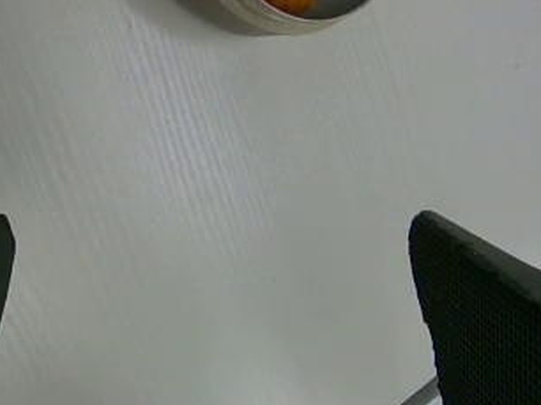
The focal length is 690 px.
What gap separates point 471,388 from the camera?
0.396 feet

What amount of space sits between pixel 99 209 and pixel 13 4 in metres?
0.098

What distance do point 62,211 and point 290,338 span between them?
0.149 meters

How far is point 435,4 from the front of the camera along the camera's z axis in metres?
0.411

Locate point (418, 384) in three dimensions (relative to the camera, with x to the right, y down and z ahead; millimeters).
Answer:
(90, 111, 446)

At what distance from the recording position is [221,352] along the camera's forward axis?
35.9cm

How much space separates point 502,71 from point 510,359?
38.1 centimetres

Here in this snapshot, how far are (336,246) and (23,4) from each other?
0.211 metres

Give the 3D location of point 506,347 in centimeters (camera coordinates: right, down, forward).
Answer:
(3.4, 2.1, 10.6)

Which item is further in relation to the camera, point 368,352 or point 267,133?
point 368,352

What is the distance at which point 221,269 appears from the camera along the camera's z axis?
1.155ft

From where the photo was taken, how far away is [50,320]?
0.997 ft

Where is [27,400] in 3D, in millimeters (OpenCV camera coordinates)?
(-107, 87, 303)

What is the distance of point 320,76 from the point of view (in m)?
0.371

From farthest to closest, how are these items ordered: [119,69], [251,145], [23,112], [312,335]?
[312,335]
[251,145]
[119,69]
[23,112]

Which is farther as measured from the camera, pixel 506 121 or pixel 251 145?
pixel 506 121

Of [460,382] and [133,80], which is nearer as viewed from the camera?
[460,382]

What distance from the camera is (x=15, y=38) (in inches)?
10.89

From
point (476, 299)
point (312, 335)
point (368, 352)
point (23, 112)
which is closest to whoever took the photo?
point (476, 299)

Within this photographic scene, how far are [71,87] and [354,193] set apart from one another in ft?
0.569

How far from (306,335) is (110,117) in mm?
166

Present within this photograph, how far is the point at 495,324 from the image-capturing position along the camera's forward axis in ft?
0.358

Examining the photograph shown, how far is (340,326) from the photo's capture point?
1.320 ft
